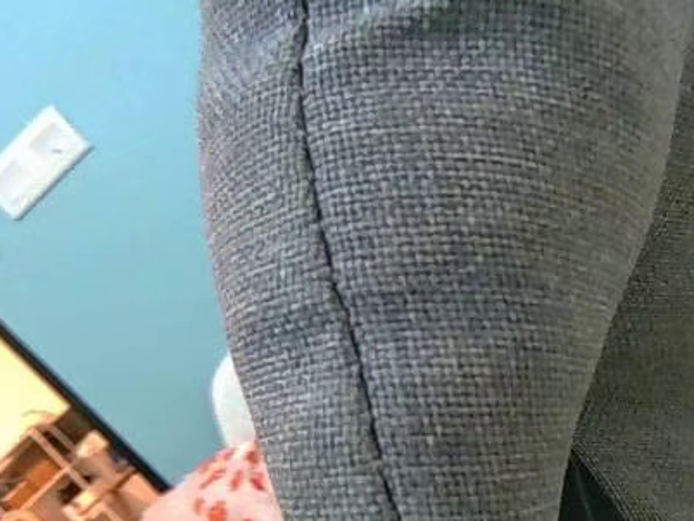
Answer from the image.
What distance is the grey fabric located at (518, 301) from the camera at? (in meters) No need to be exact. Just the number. 0.07
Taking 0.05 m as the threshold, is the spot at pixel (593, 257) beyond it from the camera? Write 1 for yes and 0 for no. 1
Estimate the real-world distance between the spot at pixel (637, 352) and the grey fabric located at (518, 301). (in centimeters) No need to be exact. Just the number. 6
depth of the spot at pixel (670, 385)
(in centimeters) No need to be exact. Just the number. 11
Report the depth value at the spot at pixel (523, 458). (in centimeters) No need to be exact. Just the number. 6
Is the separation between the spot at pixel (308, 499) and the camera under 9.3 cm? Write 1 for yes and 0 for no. 1
